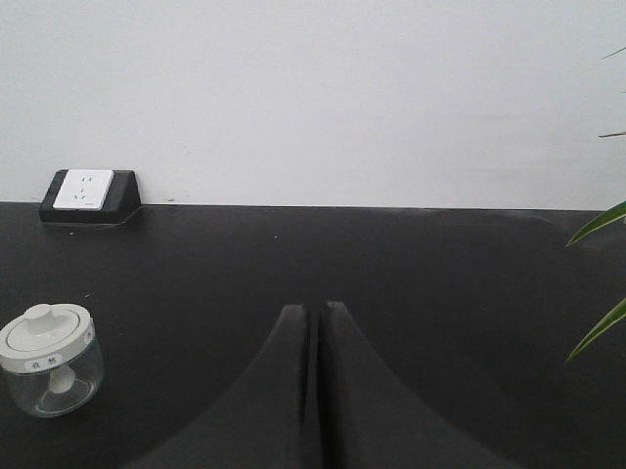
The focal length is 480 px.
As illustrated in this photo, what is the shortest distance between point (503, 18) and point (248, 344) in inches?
23.70

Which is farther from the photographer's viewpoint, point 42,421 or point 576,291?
point 576,291

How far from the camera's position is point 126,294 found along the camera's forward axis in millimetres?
646

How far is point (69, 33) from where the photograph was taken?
799 mm

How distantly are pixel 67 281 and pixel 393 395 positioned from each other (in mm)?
697

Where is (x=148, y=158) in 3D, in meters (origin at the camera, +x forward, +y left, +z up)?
(0.891, 0.301, 0.108)

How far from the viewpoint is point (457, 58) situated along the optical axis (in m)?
0.765

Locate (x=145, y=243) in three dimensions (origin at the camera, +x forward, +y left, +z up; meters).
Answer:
(0.774, 0.266, -0.043)

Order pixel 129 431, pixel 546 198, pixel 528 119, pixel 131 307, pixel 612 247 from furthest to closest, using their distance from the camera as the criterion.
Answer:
pixel 546 198
pixel 528 119
pixel 612 247
pixel 131 307
pixel 129 431

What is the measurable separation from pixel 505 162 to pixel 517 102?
0.345 feet

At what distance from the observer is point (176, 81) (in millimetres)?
821

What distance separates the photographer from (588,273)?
2.210 ft

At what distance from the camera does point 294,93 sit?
0.812 meters

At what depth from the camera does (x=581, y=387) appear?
0.479m

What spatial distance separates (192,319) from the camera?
23.29 inches

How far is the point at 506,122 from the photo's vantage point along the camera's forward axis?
2.646ft

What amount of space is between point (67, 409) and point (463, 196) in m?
0.690

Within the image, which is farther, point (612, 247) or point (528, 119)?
point (528, 119)

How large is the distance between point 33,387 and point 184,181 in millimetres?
524

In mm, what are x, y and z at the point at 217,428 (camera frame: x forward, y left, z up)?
(71, 14, -31)

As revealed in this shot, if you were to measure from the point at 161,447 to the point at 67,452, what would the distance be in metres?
0.436

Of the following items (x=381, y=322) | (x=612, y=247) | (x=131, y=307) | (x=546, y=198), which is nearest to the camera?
(x=381, y=322)

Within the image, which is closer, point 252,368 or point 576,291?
point 252,368
